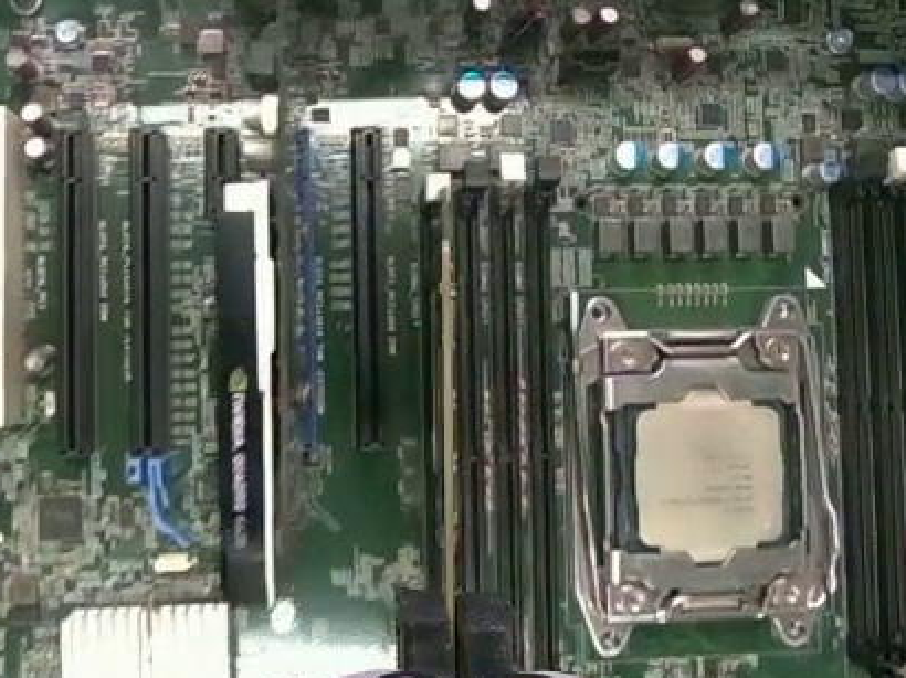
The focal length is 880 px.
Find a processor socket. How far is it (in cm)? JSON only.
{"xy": [701, 520], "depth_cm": 24.8}
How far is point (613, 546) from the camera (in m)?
0.25
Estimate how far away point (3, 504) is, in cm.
24.1
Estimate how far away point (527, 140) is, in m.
0.26
